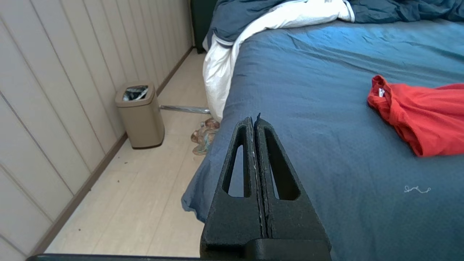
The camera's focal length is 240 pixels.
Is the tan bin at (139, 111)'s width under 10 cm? no
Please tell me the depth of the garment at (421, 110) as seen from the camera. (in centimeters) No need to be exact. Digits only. 41
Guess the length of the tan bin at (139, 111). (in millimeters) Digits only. 335
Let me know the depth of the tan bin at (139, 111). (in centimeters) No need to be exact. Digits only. 108
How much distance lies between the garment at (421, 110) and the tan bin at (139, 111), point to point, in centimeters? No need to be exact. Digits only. 101
